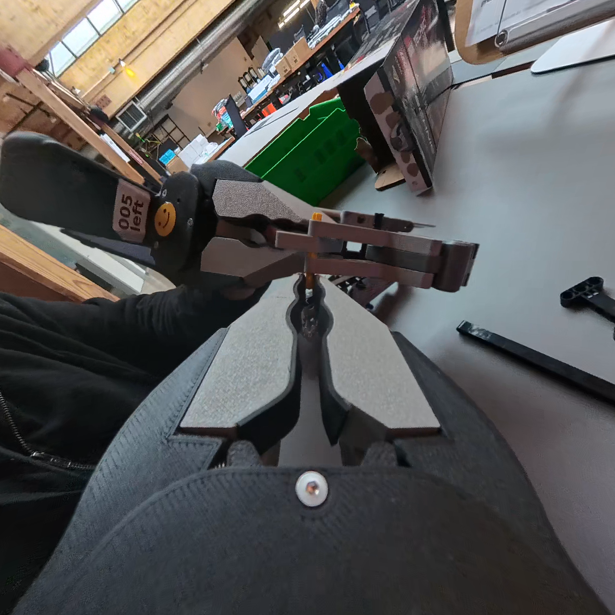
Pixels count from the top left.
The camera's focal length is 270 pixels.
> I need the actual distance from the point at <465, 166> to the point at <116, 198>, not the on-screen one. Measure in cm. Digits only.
35.8
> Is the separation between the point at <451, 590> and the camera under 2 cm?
no
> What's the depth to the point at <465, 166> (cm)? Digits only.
31.6
